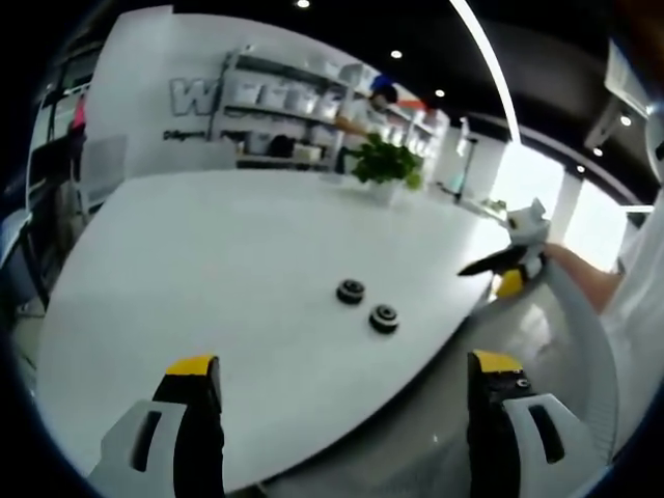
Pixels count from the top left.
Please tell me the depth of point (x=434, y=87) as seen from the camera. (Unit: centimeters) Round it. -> That's 324 centimeters.
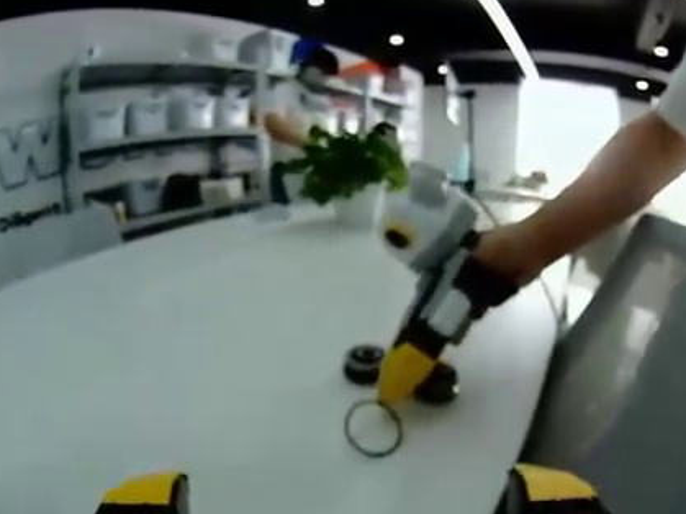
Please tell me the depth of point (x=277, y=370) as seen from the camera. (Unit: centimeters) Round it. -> That's 32 centimeters.
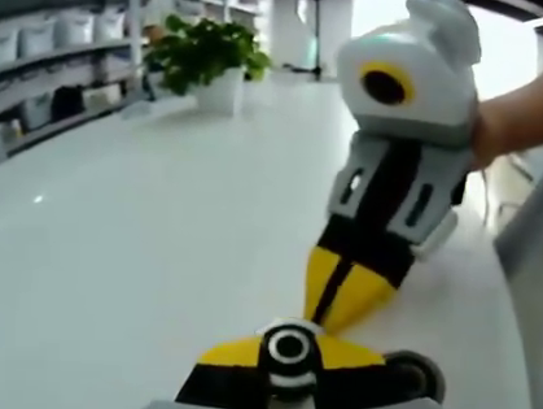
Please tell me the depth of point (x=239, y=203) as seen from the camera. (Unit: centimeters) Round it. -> That's 28 centimeters.
